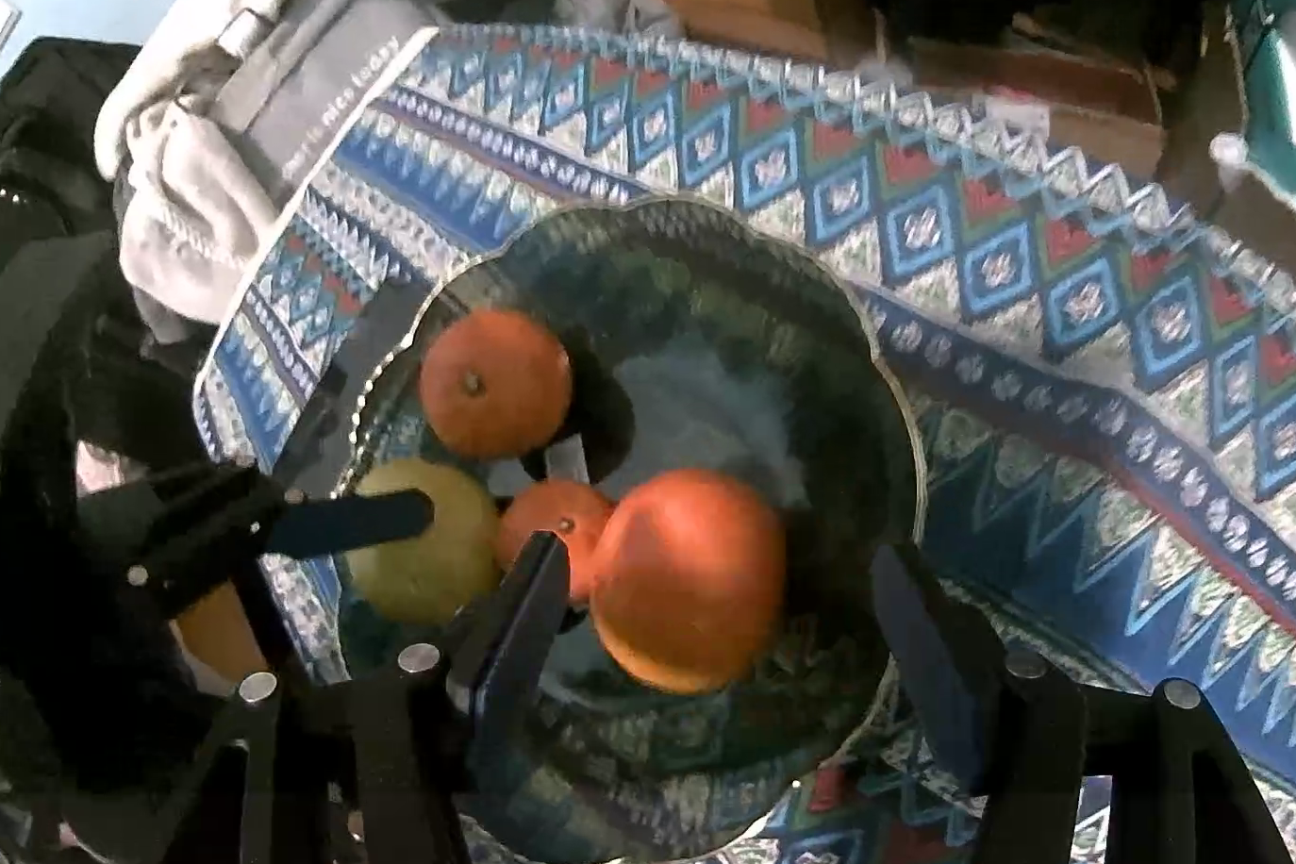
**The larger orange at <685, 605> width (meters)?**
0.052 m

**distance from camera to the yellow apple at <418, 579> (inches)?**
I'd say 7.5 in.

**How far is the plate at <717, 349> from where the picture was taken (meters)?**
0.235 m.

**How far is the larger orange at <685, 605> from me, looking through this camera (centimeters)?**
Approximately 14.2 cm.

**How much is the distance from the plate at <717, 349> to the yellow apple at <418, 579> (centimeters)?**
Close to 14.9 cm.

